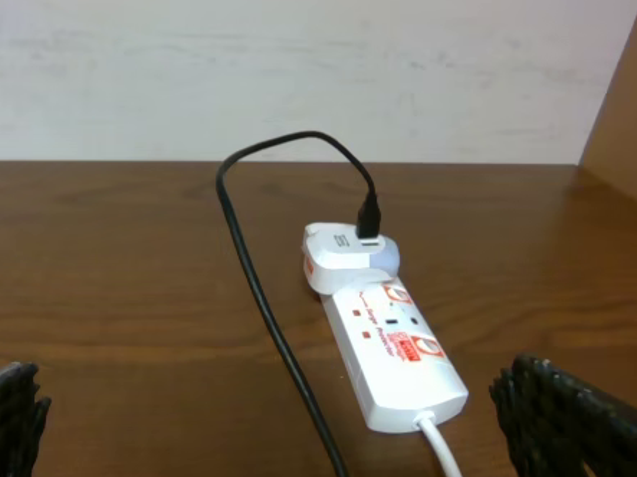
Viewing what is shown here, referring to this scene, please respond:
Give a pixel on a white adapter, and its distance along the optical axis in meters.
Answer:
[347, 250], 0.355 meters

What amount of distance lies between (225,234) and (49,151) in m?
0.284

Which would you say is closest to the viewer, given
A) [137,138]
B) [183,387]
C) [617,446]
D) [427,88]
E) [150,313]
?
[617,446]

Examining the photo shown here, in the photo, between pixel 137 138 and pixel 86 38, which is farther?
pixel 137 138

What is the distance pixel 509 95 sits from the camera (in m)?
0.650

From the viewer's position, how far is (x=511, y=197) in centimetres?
60.0

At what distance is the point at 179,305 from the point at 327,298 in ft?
0.382

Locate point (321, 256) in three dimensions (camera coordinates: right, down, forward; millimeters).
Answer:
(1, 13, 350)

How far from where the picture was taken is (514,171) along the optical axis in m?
0.672

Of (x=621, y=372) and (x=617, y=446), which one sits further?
(x=621, y=372)

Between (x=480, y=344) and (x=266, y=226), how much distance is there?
0.739 feet

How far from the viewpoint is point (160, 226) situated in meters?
0.456

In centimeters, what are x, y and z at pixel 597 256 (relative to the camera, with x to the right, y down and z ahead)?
(27.4, 1.8, 50.0)

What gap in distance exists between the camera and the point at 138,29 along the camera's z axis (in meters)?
0.501

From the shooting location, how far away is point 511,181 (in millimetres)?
641

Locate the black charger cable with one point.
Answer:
[269, 318]

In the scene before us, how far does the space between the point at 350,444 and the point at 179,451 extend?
0.099 metres

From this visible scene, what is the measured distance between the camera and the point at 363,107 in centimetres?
61.2

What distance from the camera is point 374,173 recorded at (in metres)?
0.624
